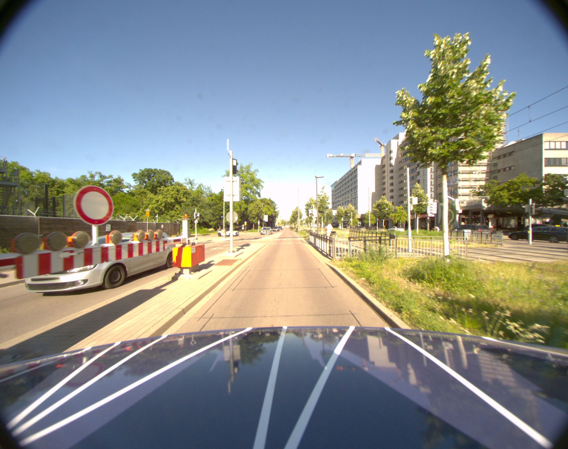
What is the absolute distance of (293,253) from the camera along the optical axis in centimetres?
1125

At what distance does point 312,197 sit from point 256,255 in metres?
24.6

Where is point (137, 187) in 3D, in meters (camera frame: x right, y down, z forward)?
(-42.76, -11.43, 57.85)

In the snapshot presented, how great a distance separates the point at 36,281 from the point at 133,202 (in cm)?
3788

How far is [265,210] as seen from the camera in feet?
231

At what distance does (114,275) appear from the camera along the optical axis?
5.34m

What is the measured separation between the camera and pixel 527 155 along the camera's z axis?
4536 centimetres

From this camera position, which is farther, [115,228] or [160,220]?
[160,220]

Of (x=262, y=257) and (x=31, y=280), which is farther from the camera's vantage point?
(x=262, y=257)

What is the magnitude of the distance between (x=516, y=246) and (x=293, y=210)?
5894 cm

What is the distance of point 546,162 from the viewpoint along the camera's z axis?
141 feet

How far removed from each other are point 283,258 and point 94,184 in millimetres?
45919

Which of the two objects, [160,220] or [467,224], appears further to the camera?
[467,224]

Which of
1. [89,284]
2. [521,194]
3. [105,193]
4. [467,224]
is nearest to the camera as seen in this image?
[89,284]

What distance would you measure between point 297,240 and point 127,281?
1581 cm

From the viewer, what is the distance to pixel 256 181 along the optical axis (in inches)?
2378

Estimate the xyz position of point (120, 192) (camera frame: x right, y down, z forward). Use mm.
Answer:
(-32765, -6866, 39730)

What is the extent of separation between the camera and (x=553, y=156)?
140 feet

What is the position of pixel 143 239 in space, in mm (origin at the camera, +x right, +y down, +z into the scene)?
(-4789, 416, 6762)

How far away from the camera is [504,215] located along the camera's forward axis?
152ft

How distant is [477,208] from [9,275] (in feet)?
174

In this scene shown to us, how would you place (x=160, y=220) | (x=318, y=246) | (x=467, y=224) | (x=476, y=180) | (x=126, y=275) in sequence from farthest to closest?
(x=476, y=180)
(x=467, y=224)
(x=160, y=220)
(x=318, y=246)
(x=126, y=275)

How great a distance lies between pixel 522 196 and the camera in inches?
1240
